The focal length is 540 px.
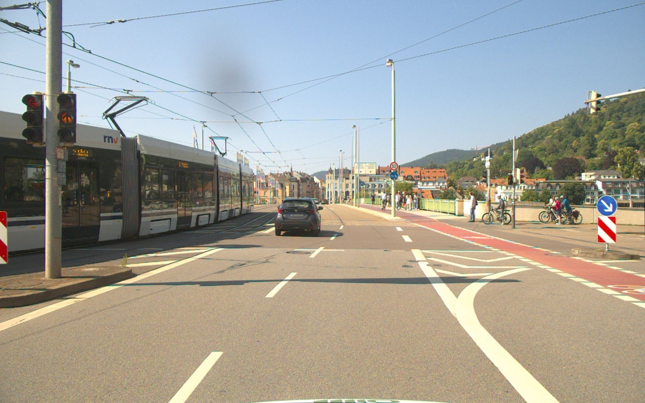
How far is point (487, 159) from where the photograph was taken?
32776 millimetres

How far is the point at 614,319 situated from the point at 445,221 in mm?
26967

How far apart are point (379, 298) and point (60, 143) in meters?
5.96

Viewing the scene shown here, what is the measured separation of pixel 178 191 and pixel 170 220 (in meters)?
1.34

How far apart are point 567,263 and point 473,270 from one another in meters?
3.35

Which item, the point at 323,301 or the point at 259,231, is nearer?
the point at 323,301

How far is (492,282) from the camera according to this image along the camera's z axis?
33.3ft

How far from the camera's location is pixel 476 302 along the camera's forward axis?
8.22m

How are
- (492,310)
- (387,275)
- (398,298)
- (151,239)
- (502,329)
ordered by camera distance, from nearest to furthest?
1. (502,329)
2. (492,310)
3. (398,298)
4. (387,275)
5. (151,239)

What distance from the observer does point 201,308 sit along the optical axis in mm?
7420

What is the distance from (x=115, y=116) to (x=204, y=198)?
7229 millimetres

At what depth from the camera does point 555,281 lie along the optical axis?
10.5m

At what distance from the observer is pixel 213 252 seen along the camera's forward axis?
14.8 m

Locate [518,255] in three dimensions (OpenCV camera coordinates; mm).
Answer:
(5324, 1532, 15162)

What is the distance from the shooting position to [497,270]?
1187cm

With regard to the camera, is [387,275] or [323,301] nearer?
[323,301]

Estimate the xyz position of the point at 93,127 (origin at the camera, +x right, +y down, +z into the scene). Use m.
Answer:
(-7.22, -2.09, 16.75)

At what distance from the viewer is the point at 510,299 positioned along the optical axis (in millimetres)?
8460

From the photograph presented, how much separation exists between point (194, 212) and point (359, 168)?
169 ft

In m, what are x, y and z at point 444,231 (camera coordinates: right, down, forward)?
(5.49, 1.48, 25.60)

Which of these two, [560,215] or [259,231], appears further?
[560,215]

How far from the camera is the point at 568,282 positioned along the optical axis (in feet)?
34.3

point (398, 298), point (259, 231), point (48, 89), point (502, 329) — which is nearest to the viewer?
point (502, 329)
